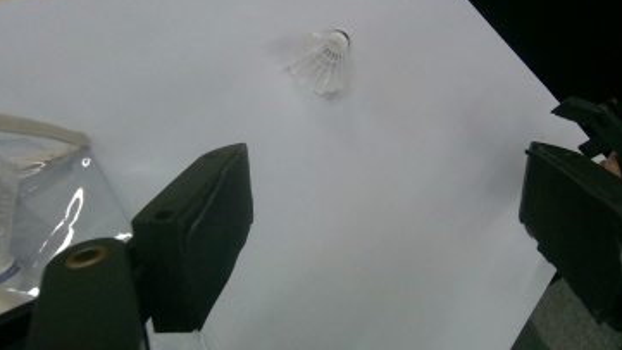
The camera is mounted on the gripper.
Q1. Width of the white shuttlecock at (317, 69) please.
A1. 5.2 cm.

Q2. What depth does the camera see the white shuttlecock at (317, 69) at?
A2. 39.5 cm.

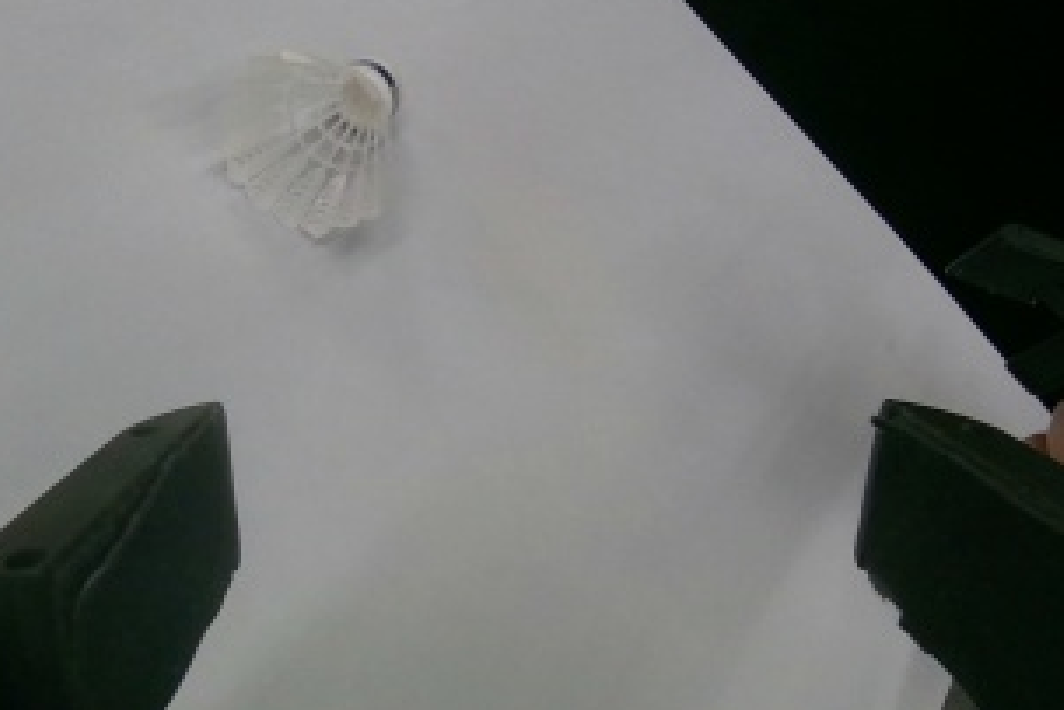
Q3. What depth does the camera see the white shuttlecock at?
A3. 30.2 cm.

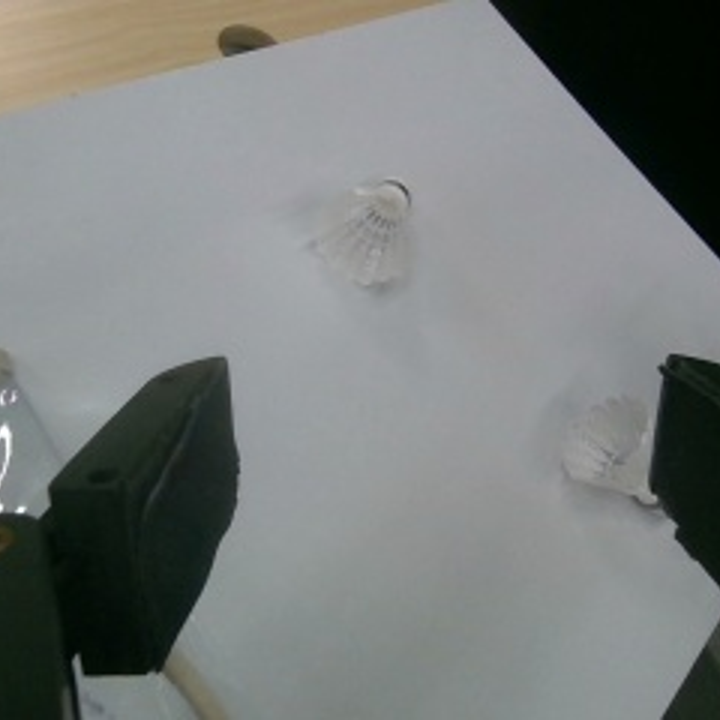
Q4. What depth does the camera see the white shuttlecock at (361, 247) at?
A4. 42.4 cm.

